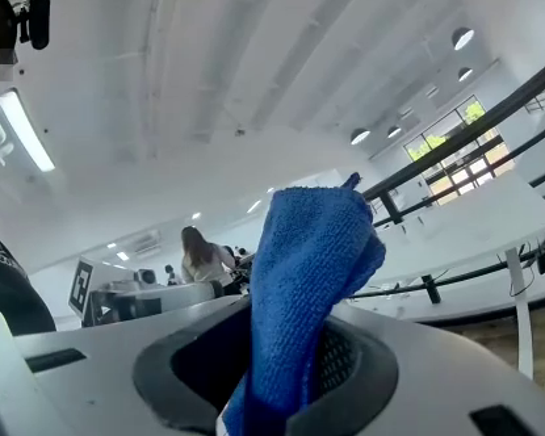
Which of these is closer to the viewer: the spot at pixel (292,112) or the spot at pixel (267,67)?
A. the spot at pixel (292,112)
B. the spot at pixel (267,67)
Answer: B
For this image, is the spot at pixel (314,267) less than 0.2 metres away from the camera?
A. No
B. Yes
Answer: B
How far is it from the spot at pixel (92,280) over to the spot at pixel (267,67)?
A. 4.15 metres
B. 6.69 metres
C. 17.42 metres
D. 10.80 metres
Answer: A
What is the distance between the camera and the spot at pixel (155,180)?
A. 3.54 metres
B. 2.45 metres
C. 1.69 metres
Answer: A
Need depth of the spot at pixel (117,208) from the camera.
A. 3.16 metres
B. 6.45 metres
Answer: A
